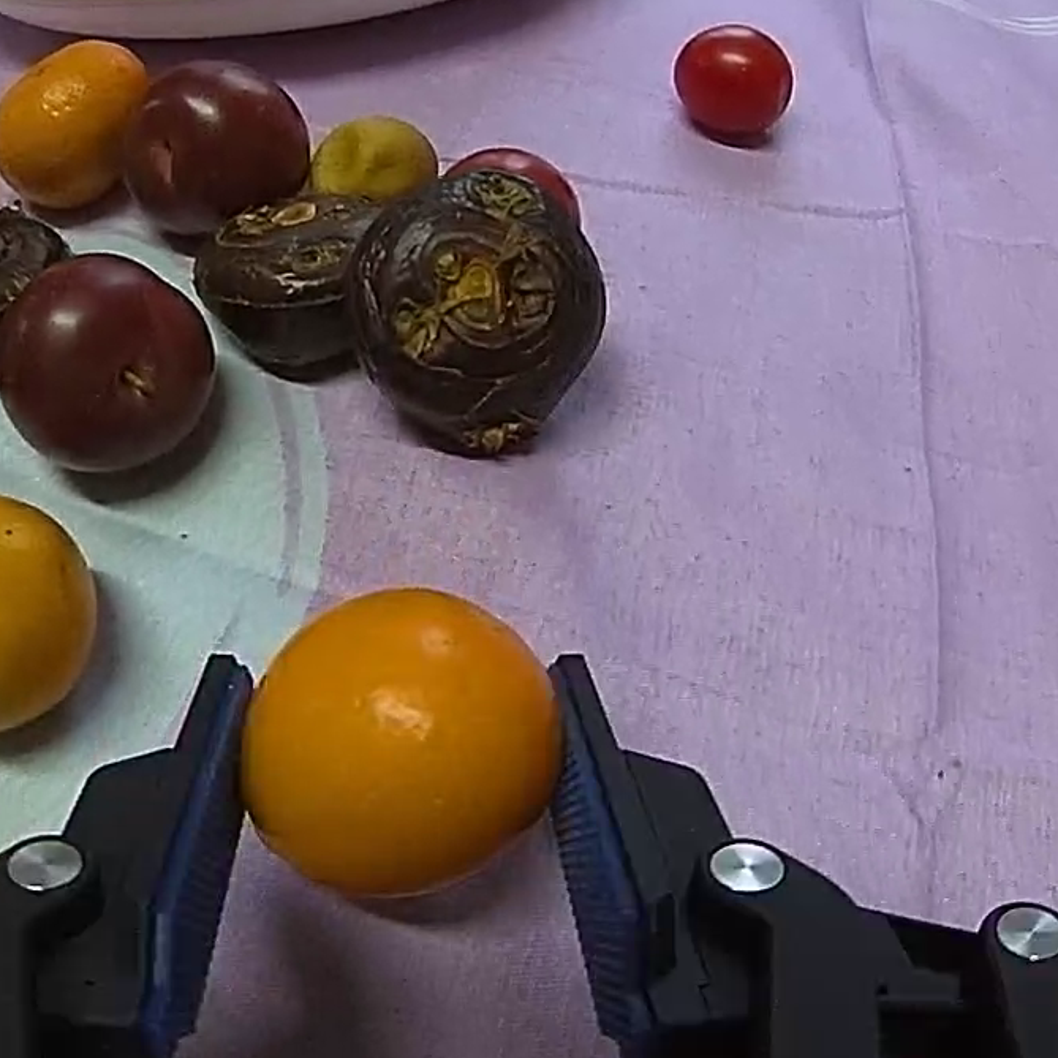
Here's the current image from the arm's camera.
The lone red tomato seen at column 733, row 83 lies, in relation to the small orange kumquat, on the right side of it in the image.
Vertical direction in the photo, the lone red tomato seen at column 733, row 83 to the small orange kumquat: down.
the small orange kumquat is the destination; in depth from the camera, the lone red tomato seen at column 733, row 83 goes closer
